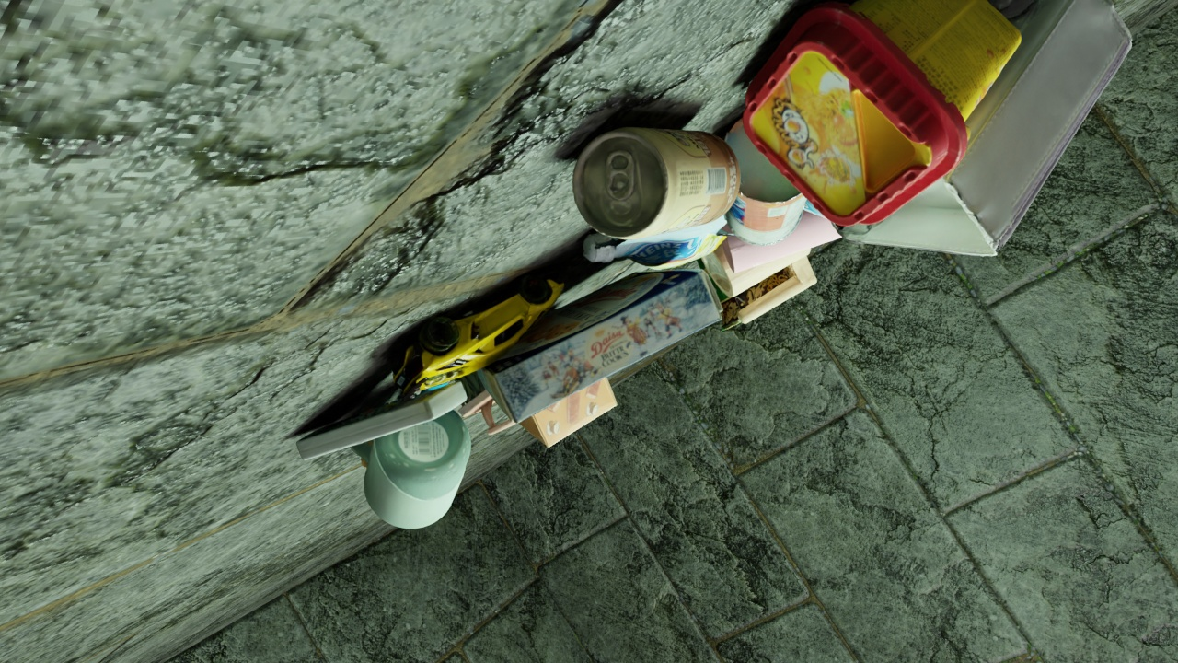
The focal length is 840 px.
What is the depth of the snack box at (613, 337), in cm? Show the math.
Opposite edges: (486, 391), (709, 279)
Actual size parallel to the image plane ≈ 21.1 cm
Apparent size = √((709 - 486)² + (391 - 279)²) = 250 px
Distance from the camera = focal length · actual size / apparent size = 840 · 21.1 / 250 = 70.9 cm
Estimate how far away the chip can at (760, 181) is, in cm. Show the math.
Opposite edges: (725, 138), (797, 224)
Actual size parallel to the image plane ≈ 8.9 cm
Apparent size = √((797 - 725)² + (224 - 138)²) = 112 px
Distance from the camera = focal length · actual size / apparent size = 840 · 8.9 / 112 = 66.8 cm
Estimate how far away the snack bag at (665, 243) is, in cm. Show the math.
Opposite edges: (583, 254), (725, 236)
Actual size parallel to the image plane ≈ 11.8 cm
Apparent size = √((725 - 583)² + (254 - 236)²) = 143 px
Distance from the camera = focal length · actual size / apparent size = 840 · 11.8 / 143 = 69.3 cm
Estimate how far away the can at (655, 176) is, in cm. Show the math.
Opposite edges: (572, 183), (739, 183)
Actual size parallel to the image plane ≈ 9.5 cm
Apparent size = 739 - 572 = 167 px
Distance from the camera = focal length · actual size / apparent size = 840 · 9.5 / 167 = 47.8 cm
